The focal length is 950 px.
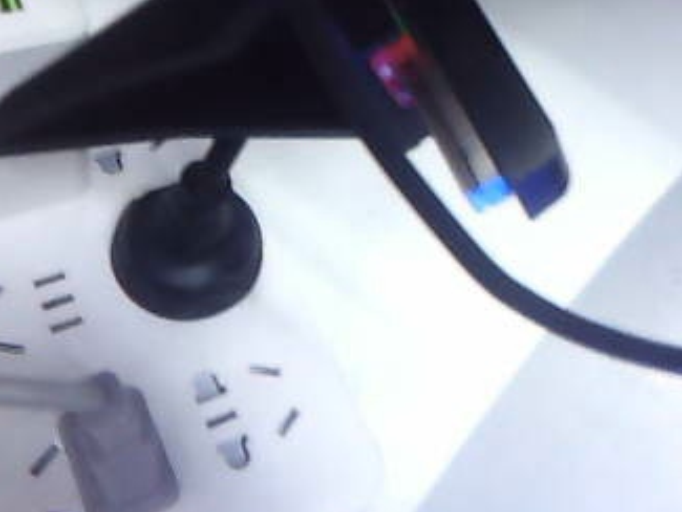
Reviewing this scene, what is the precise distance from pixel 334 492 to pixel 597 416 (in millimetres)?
132

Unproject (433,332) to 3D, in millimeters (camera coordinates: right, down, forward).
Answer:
(26, 21, 272)

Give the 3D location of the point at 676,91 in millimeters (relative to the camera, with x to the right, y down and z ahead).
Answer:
(116, -57, 331)

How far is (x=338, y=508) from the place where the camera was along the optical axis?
0.223 m

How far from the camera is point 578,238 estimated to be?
0.296 metres

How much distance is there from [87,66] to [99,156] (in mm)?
84

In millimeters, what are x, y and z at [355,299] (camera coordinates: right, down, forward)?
(4, 12, 270)

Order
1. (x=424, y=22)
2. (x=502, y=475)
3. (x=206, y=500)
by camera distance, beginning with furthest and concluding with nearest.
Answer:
(x=502, y=475), (x=206, y=500), (x=424, y=22)

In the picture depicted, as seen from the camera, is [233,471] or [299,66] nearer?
[299,66]

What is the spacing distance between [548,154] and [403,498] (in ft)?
0.437

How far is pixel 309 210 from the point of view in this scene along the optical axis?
0.917 ft

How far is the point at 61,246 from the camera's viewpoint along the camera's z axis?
0.780 feet

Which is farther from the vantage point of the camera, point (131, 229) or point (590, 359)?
point (590, 359)

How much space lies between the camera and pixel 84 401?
0.695 ft

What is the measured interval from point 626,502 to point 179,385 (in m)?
0.161

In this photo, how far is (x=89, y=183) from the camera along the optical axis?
24.5 centimetres

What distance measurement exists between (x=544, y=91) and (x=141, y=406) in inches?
6.92

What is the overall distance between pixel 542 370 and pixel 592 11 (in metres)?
0.128

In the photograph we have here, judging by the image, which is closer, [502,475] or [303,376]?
[303,376]

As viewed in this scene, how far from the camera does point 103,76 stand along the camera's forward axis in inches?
6.54

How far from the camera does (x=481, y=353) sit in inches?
10.73

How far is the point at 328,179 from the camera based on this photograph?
285 mm

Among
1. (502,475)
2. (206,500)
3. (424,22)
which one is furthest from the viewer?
(502,475)
